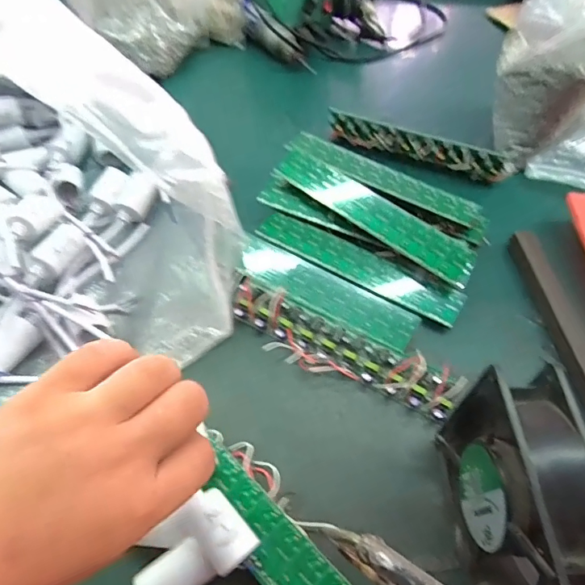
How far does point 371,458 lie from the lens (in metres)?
0.343

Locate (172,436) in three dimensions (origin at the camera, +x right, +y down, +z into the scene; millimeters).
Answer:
(-55, 66, 211)

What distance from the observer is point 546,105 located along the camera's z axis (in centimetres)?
50.4

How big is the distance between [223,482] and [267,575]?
6.6 centimetres

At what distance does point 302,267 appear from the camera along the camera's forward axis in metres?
0.432

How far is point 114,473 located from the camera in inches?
7.57

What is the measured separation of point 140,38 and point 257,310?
42.6 cm

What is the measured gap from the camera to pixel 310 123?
76.9 centimetres

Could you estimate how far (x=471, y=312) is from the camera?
16.99 inches

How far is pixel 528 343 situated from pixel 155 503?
338 mm

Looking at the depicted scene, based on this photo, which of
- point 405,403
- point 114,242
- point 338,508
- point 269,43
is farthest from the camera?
point 269,43

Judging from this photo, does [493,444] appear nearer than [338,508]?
Yes

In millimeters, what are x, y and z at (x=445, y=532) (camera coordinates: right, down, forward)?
(106, 166, 309)

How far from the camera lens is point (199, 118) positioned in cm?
81.1

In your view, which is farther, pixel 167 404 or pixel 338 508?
pixel 338 508

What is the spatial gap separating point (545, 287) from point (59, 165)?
486 millimetres

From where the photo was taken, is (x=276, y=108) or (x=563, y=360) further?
(x=276, y=108)

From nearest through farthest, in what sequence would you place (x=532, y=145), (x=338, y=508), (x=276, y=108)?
(x=338, y=508), (x=532, y=145), (x=276, y=108)

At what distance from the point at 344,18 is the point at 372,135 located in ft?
0.896

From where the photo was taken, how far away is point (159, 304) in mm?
410

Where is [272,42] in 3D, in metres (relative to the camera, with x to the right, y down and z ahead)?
(-0.026, -0.339, 0.670)

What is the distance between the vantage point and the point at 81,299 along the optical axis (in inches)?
15.96

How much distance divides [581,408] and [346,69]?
0.594 meters
